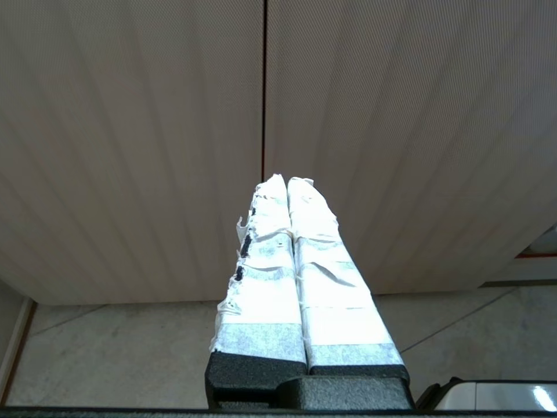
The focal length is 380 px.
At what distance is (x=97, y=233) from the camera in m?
0.491

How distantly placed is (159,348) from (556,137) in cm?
68.5

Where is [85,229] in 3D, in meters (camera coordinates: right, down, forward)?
(-0.255, 0.027, 0.482)

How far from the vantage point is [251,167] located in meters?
0.408

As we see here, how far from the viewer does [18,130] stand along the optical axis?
340 mm

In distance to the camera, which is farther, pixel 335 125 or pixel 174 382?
pixel 174 382

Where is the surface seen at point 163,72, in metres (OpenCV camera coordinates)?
(-0.094, -0.111, 0.303)

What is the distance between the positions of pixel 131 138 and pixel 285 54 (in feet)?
0.553

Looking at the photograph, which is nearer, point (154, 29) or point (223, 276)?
point (154, 29)

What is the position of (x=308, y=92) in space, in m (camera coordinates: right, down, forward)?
(0.026, -0.101, 0.333)

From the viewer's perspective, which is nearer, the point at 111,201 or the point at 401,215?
the point at 111,201

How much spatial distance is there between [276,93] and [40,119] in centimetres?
21.7

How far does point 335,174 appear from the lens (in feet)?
1.411

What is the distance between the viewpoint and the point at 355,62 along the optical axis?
0.313m

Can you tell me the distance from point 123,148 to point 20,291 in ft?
1.494

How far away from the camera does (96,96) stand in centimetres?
31.7

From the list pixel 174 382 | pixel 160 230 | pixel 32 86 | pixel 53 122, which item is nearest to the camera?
pixel 32 86

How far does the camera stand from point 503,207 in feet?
1.684

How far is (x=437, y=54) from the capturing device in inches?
12.36

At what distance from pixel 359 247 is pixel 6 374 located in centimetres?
65.7

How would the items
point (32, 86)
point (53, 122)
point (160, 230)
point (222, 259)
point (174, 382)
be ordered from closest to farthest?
point (32, 86) < point (53, 122) < point (160, 230) < point (222, 259) < point (174, 382)

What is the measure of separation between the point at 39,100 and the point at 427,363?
73.9cm

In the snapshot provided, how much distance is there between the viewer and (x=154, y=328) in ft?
2.377
